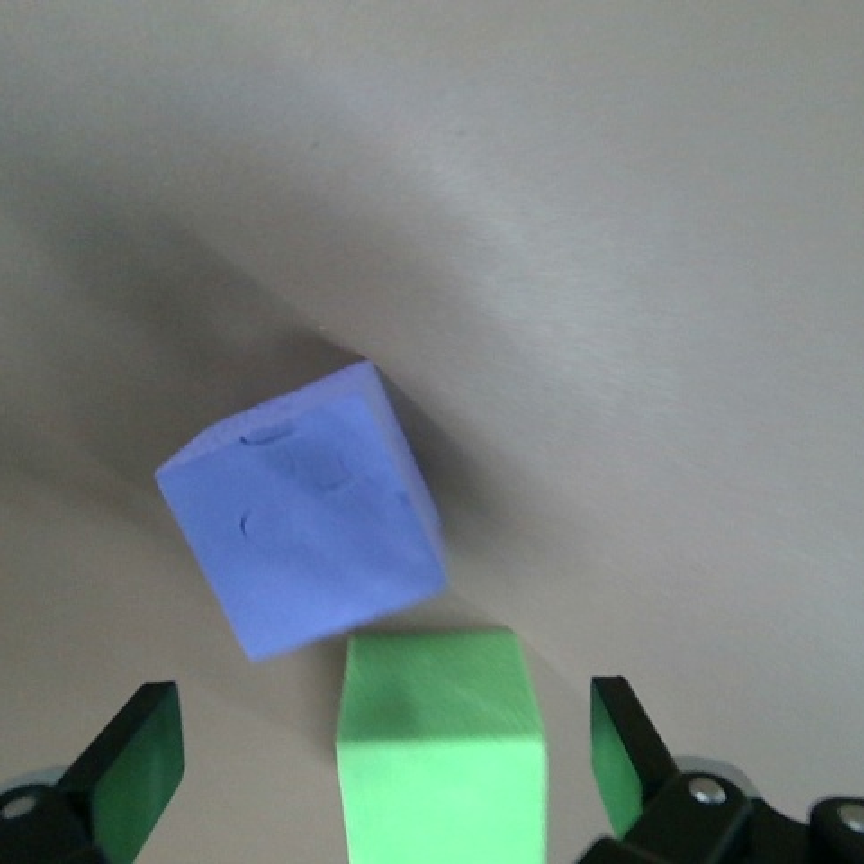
**Which side, left or right, should the arm veer to avoid clipping the purple block at (299, 503)?
A. right
B. left**
A

**Reading the picture downward from its upper edge, which comes last, the purple block at (299, 503) or the green block at (440, 724)?
A. the purple block
B. the green block**
B

**If a box is put right beside the purple block at (299, 503) on its right-hand side in the picture, is it horizontally closer to the green block at (440, 724) than the purple block at (299, 503) is?
A. no
B. yes**
B

